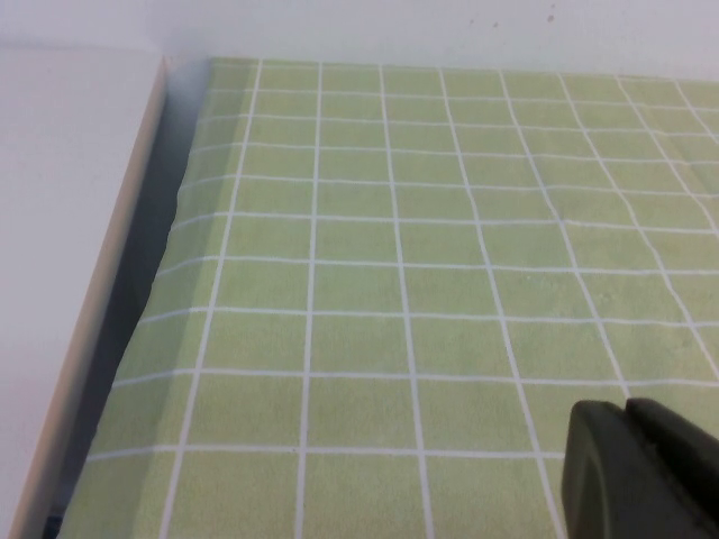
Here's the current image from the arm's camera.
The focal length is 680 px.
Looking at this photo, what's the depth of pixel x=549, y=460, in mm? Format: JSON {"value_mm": 297}
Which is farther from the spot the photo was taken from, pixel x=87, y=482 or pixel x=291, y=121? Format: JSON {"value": "pixel x=291, y=121"}
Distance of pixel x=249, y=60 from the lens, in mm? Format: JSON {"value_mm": 594}
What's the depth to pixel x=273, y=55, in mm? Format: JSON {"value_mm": 594}
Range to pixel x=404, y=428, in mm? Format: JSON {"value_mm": 305}
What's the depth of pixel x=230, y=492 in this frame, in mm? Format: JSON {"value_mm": 275}
